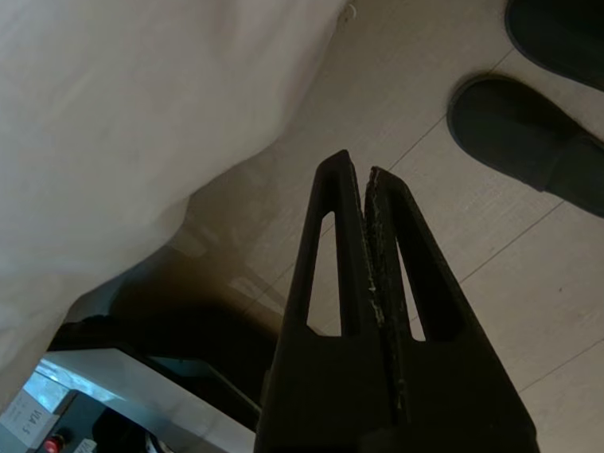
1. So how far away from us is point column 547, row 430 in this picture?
Measured from the camera, point column 547, row 430 is 911 millimetres away.
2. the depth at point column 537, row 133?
The estimated depth of point column 537, row 133 from the camera is 688 millimetres.
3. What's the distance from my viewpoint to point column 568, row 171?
By my estimate, point column 568, row 171 is 690 millimetres from the camera.
